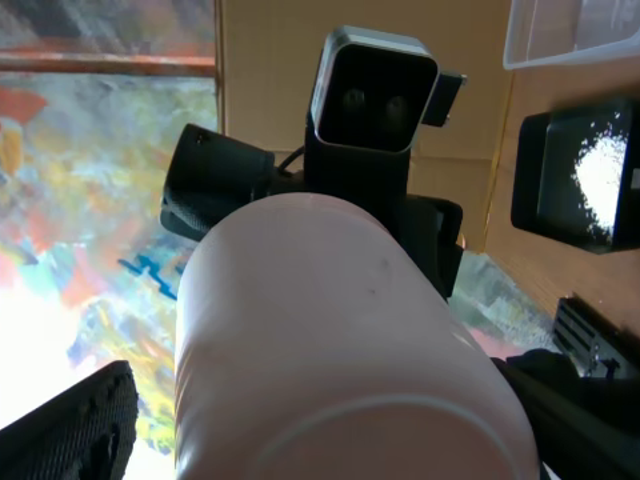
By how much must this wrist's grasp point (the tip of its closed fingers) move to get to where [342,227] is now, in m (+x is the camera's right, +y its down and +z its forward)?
(0.011, -0.037, 0.007)

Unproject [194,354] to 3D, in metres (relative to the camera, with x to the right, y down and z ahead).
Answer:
(-0.023, 0.020, 0.077)

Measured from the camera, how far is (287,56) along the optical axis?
2.860ft

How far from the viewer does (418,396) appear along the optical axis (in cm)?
6.2

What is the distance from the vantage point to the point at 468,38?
868 mm

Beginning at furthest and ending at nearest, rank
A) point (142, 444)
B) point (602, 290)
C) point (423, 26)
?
point (142, 444) → point (423, 26) → point (602, 290)

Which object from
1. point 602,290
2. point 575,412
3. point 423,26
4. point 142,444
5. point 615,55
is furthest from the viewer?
point 142,444

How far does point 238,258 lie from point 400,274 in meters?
0.04

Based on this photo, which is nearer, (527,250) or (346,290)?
(346,290)

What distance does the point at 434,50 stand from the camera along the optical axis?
34.46 inches

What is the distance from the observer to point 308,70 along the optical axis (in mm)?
879

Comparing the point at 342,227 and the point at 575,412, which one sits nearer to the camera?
the point at 575,412

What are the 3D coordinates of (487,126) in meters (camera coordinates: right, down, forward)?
(0.350, -0.240, 0.925)

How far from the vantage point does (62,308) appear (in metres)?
1.10

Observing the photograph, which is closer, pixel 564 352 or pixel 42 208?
pixel 564 352

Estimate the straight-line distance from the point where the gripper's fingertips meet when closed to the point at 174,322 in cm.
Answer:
109.0

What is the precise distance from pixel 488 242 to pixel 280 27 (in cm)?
63.8

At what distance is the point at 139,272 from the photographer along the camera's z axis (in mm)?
1057

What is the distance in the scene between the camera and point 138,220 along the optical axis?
1012mm

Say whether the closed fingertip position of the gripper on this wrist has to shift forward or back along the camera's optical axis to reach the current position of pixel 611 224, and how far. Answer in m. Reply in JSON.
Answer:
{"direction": "forward", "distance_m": 0.430}

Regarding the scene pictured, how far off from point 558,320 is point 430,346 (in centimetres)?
68.6

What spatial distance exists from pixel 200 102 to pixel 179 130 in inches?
3.13

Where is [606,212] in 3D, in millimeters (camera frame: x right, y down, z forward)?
(354, -34, 552)

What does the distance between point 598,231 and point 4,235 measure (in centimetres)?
123.8

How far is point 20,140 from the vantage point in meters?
0.95

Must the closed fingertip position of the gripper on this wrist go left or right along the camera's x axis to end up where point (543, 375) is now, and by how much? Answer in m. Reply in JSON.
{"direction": "right", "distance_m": 0.235}

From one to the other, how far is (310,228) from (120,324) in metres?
1.16
